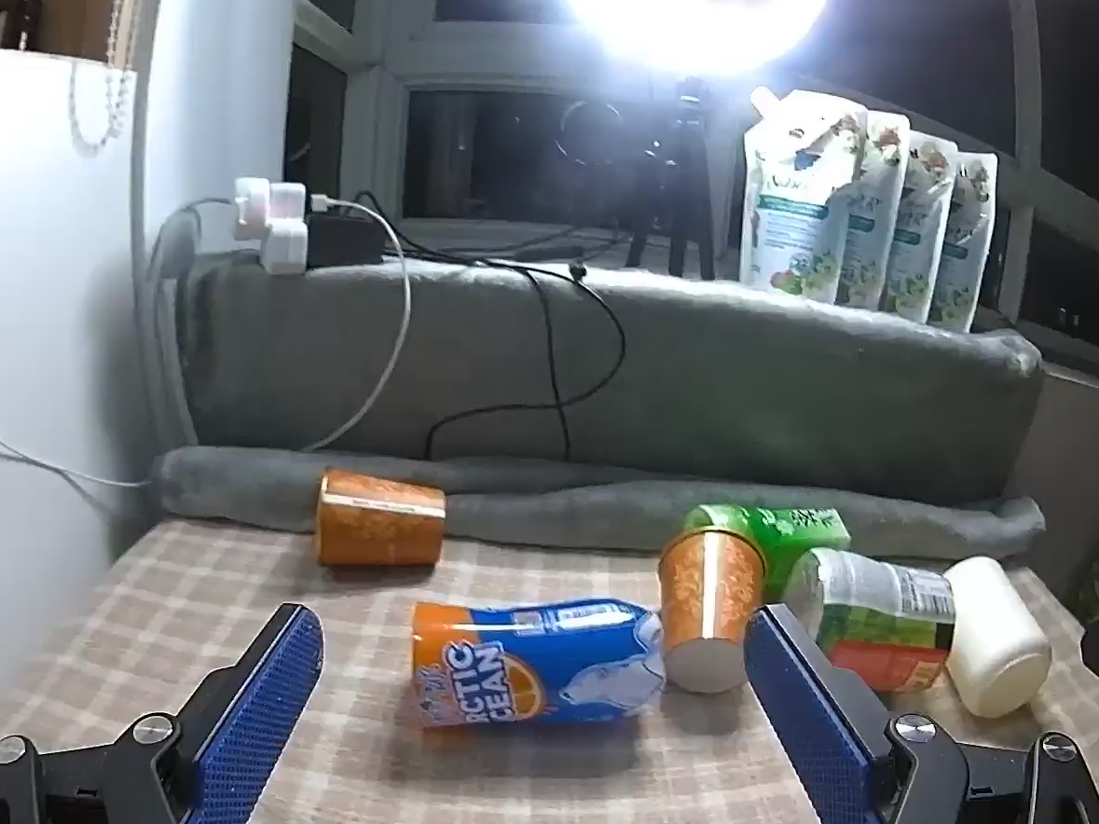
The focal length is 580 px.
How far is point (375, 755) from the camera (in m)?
0.249
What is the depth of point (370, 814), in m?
0.216
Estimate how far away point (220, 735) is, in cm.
6.7
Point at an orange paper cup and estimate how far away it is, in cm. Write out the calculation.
Position in the image: (369, 523)
Edge pixels: (316, 516), (445, 516)
Size in pixels = 445 − 316 = 129 px
Actual size ≈ 8.5 cm
Distance from the camera = focal length × actual size ÷ size in pixels = 580 × 8.5 ÷ 129 = 38.2 cm
